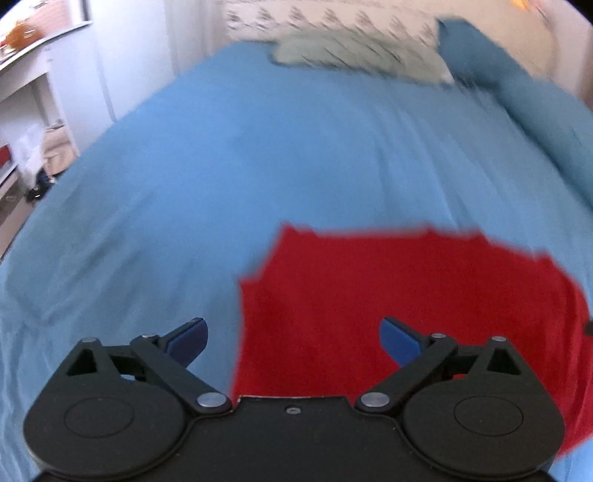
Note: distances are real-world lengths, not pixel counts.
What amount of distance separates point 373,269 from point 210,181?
0.240 metres

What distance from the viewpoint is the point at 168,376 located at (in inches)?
2.70

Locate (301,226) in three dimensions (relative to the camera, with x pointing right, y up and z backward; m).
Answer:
(0.004, 0.036, -0.303)

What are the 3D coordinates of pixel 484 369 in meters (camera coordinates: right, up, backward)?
(0.059, -0.035, -0.067)

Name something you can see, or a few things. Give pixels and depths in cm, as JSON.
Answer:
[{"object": "pale green pillow", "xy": [355, 55], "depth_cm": 72.0}, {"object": "blue pillow", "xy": [500, 74], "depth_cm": 73.4}, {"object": "red garment", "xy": [407, 296], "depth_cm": 24.7}, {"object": "blue bedspread", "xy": [259, 156], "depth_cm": 39.2}]

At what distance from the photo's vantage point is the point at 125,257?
26.6 cm

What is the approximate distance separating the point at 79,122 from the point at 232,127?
1.548 feet

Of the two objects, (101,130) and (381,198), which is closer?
(381,198)

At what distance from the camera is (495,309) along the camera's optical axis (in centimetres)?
23.8

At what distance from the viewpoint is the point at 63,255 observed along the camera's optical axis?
0.259 meters

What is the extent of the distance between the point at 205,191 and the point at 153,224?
81mm

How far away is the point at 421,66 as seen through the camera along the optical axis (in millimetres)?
707

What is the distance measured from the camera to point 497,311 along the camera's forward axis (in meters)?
0.236

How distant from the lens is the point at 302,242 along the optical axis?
0.940 ft

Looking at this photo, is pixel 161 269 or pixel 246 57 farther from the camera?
pixel 246 57

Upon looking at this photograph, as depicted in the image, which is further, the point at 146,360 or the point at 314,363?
the point at 314,363

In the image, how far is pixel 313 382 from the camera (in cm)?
19.8

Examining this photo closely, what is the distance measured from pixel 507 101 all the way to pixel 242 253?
1.057 meters
